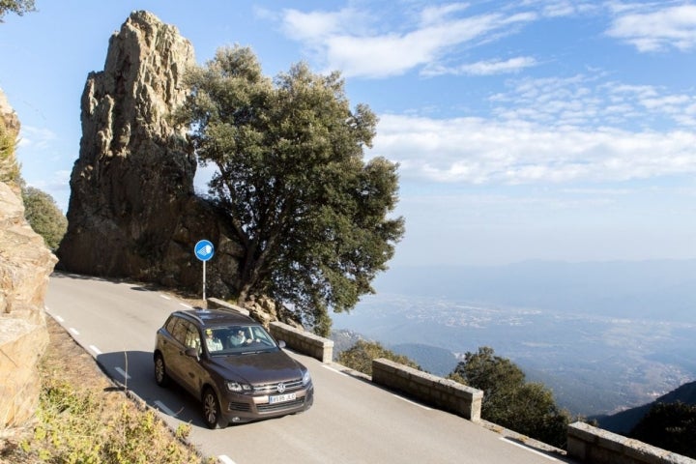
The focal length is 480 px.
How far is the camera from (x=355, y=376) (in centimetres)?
1288

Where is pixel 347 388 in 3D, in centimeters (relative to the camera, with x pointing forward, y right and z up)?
(1159, -1, -374)

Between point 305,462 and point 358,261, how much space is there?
1902 cm

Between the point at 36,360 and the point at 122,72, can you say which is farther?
the point at 122,72

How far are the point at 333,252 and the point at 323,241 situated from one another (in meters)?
0.89

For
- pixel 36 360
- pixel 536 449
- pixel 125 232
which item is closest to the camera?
pixel 36 360

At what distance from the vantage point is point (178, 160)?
29516mm

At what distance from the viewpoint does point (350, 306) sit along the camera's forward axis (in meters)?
25.6

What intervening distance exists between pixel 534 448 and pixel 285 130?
1779 centimetres

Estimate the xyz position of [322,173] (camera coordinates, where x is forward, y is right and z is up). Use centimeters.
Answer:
(2291, -121, 277)

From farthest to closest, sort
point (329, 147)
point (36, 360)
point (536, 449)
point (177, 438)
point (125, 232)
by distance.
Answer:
point (125, 232)
point (329, 147)
point (536, 449)
point (177, 438)
point (36, 360)

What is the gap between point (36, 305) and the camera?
26.3ft

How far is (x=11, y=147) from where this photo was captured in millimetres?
13352

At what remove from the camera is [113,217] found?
103 ft

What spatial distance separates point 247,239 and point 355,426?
18.9m

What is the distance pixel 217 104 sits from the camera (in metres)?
24.4

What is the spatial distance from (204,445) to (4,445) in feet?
9.78

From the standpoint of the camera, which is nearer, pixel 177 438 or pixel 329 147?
pixel 177 438

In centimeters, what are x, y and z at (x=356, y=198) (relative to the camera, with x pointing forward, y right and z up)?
(2552, 43, 176)

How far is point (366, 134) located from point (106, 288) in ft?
51.1

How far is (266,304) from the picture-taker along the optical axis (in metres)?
25.4

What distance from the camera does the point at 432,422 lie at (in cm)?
965

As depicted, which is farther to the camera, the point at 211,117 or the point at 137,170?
the point at 137,170
